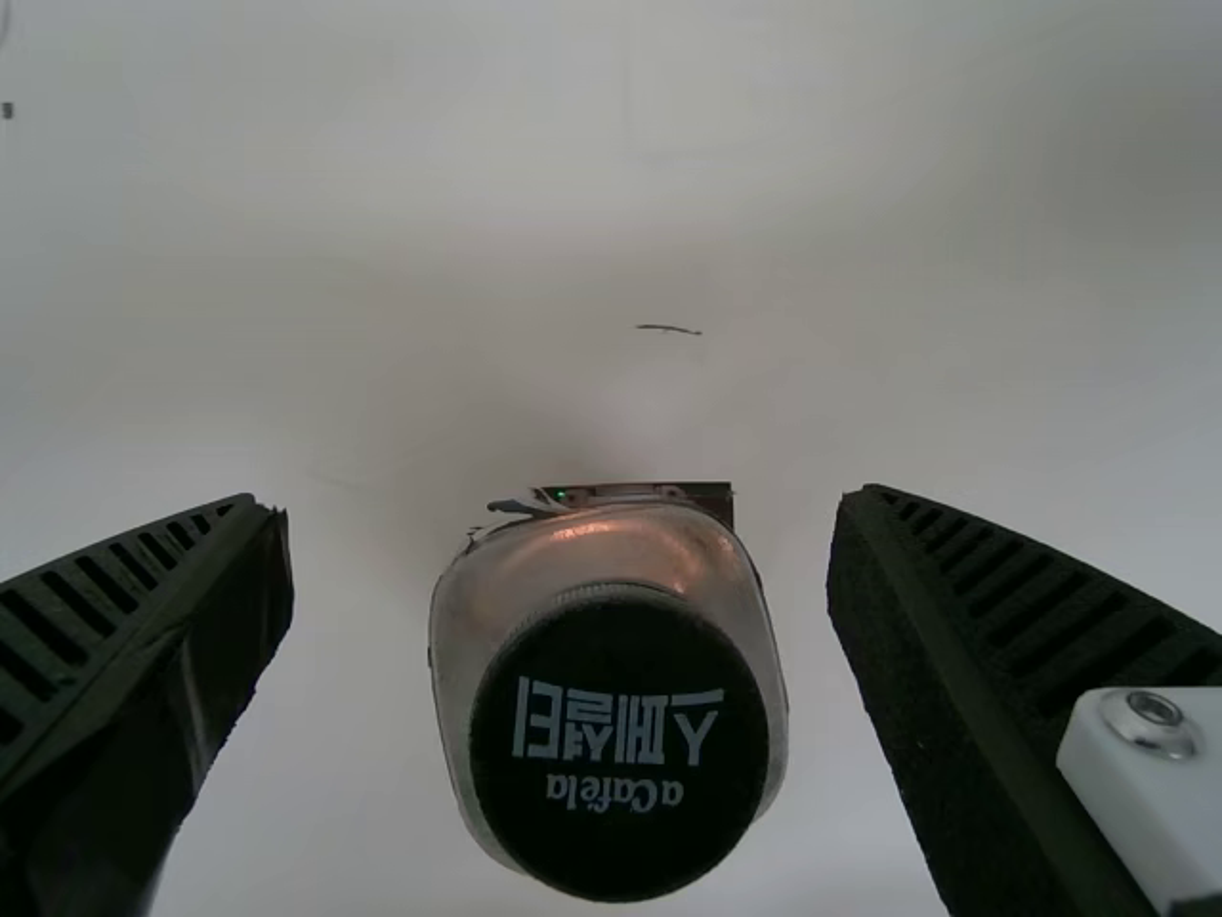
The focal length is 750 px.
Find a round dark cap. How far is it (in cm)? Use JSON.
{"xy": [621, 721], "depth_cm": 9.5}
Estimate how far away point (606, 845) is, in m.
0.093
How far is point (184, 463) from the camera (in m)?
0.259
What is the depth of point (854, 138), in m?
0.280
